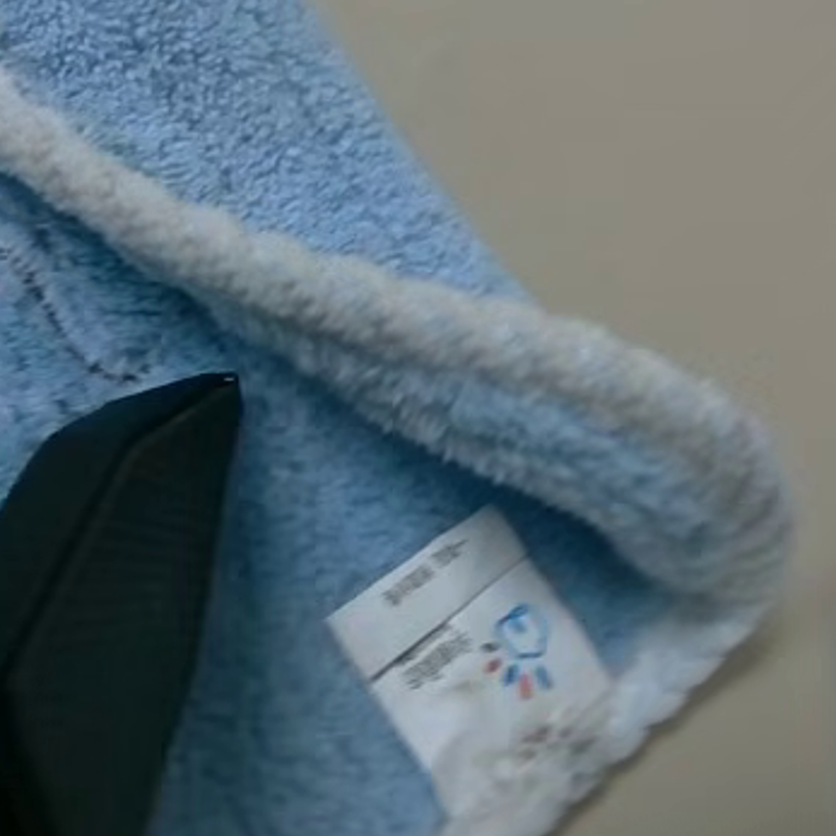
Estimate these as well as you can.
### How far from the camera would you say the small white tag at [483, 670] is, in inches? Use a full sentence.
Relative to the camera, the small white tag at [483, 670] sits at a depth of 4.0 inches.

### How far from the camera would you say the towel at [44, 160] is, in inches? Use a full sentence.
Relative to the camera, the towel at [44, 160] sits at a depth of 3.8 inches.

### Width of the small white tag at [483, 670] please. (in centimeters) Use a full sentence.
The real width of the small white tag at [483, 670] is roughly 2.2 centimeters.

